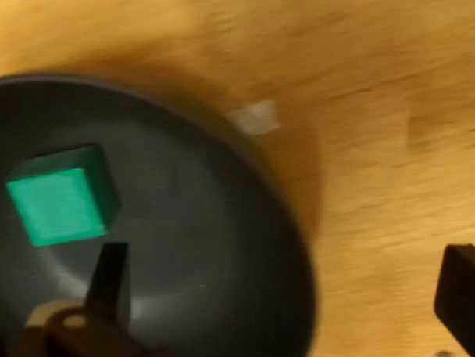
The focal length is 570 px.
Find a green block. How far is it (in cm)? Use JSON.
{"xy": [61, 191], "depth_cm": 23.0}
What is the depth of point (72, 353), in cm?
10.5
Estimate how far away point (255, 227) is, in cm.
23.9
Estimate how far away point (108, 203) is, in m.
0.246
